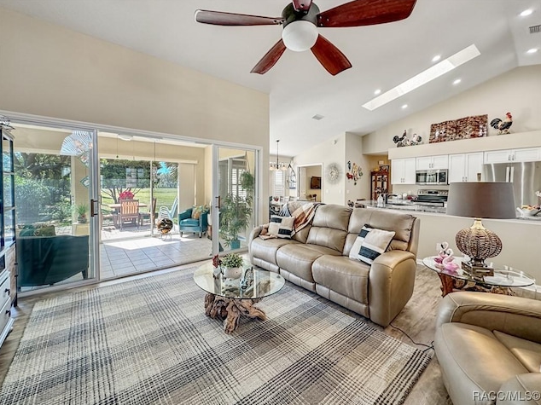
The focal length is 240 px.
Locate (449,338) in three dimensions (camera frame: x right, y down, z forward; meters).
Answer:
(1.07, 0.81, 1.47)

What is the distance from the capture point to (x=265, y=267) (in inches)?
147

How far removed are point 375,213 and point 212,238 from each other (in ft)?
9.34

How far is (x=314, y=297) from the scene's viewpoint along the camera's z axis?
297 cm

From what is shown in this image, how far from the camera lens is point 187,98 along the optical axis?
13.1ft

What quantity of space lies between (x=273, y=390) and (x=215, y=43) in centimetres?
395

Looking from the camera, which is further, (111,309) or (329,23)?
(111,309)

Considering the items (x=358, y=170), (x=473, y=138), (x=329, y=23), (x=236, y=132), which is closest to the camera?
(x=329, y=23)

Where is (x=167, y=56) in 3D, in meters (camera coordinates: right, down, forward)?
(-1.51, -2.15, 3.60)

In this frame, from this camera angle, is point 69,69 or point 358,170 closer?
point 69,69

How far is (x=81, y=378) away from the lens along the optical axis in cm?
171

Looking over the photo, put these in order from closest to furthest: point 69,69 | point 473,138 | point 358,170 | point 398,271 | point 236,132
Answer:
point 398,271
point 69,69
point 236,132
point 473,138
point 358,170

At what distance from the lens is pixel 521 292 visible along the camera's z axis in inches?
125

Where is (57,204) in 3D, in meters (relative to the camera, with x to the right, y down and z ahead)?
(-2.82, 0.02, 3.23)

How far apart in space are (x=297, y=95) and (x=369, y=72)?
1.41 m

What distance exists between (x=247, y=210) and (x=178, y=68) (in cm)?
275

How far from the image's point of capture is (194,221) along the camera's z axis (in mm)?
6391

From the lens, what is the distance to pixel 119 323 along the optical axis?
94.0 inches

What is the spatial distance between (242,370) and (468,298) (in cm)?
165

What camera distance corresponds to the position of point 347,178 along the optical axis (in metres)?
8.00

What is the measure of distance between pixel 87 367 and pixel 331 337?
1.96 meters

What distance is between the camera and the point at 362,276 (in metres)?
2.43

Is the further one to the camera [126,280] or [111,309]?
[126,280]
